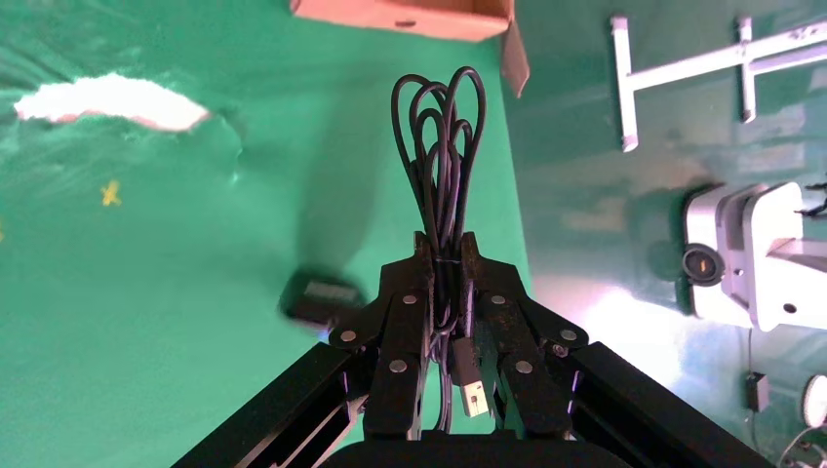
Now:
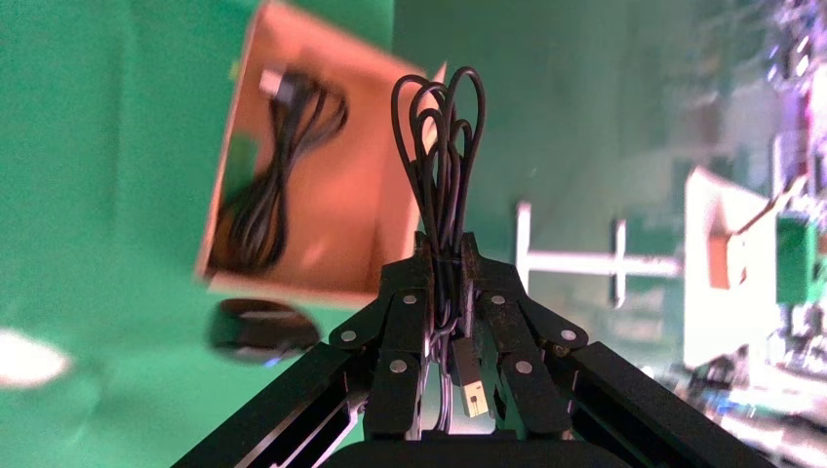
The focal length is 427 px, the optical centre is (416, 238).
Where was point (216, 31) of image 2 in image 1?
out of view
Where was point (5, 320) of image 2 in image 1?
[130, 62]
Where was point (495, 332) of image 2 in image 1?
on the gripper
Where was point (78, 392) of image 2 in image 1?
[216, 138]
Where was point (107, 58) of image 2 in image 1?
out of view
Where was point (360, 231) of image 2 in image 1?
out of view
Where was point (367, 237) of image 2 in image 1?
out of view
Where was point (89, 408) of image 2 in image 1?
[231, 154]
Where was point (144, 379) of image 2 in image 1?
[273, 128]
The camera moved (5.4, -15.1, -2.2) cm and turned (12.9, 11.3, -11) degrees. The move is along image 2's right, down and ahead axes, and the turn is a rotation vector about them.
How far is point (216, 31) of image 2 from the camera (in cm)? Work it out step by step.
Same point in image 1: out of view, so can't triangulate
Depth ~ 37.2 cm
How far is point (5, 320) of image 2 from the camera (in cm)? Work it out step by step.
Same point in image 1: (130, 62)
Lens distortion: small
Corrected for the turn = (130, 62) rotated by (-12.9, -11.3, 11) degrees = (57, 87)
Parallax in y = 87 - 320 = -233 px
Pixels from centre = 87 - 238 = -151 px
Depth = (focal length * move down - pixels from centre * move ahead) / parallax = (427 * (-15.1) - (-151) * (-2.2)) / (-233) = (-6447.7 - 332.2) / (-233) = -6779.9 / (-233) = 29.1 cm
